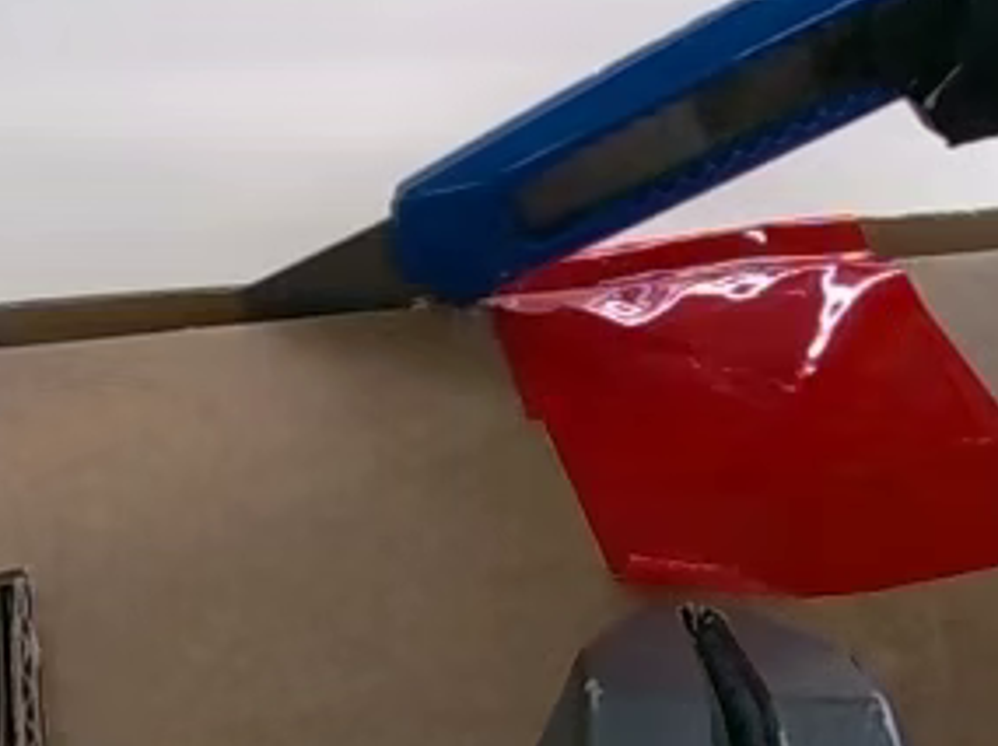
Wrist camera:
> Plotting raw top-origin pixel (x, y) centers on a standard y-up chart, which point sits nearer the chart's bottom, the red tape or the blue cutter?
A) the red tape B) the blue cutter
B
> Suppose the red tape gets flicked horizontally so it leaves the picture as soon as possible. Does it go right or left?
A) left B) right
B
